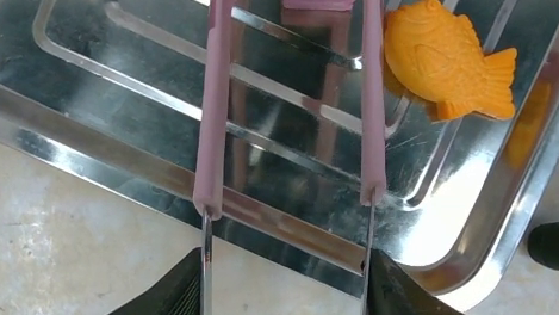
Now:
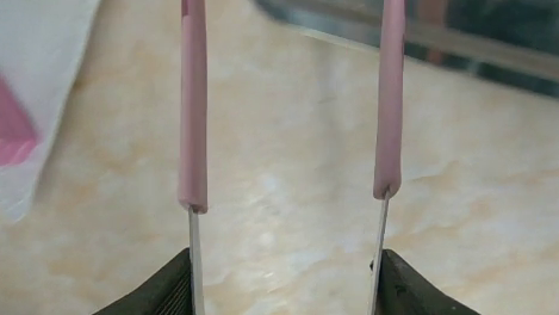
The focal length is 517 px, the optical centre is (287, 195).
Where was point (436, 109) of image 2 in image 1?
[154, 252]
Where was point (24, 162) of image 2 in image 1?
out of view
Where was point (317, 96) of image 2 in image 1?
[7, 217]
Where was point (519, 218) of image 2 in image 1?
out of view
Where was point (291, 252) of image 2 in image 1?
out of view
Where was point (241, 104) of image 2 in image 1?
out of view
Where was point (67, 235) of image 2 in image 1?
out of view
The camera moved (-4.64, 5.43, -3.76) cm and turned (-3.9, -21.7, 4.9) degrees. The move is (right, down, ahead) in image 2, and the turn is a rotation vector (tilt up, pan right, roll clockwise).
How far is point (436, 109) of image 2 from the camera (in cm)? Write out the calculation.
Same point in image 1: (154, 252)
Lens distortion: small
With the camera's turn undone = (154, 252) rotated by (3.9, 21.7, -4.9) degrees = (357, 218)
Shift in y = 218 - 109 = 109 px
Pixels from centre = 218 - 195 = 23 px
Depth = (focal length * move down - pixels from centre * move ahead) / shift = (517 * 5.43 - 23 * (-3.76)) / 109 = (2807.31 - (-86.48)) / 109 = 2893.79 / 109 = 26.5 cm
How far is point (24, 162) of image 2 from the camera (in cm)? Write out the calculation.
Same point in image 1: out of view, so can't triangulate
Depth by eye ≈ 34.1 cm
